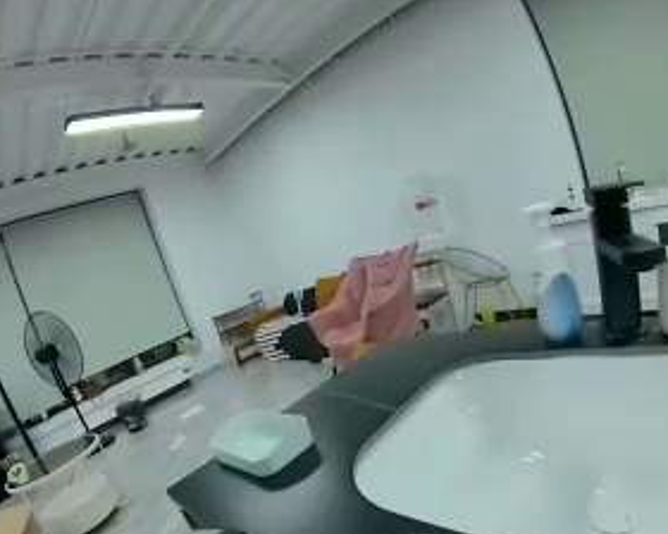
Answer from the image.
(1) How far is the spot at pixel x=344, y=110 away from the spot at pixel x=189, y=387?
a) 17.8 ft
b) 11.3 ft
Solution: b) 11.3 ft
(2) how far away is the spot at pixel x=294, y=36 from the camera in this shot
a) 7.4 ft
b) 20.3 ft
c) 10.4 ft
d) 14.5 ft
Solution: c) 10.4 ft
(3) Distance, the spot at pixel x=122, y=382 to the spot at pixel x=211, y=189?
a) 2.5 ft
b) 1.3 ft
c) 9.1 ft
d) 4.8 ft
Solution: c) 9.1 ft
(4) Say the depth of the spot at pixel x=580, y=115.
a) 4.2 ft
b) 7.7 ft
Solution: b) 7.7 ft
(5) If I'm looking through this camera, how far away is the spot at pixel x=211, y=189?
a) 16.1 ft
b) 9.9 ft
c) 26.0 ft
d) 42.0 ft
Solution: a) 16.1 ft
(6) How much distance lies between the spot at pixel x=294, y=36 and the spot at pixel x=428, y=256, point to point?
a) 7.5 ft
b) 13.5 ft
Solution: a) 7.5 ft
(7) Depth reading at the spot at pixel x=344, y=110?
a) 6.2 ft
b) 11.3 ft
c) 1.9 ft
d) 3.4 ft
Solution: b) 11.3 ft
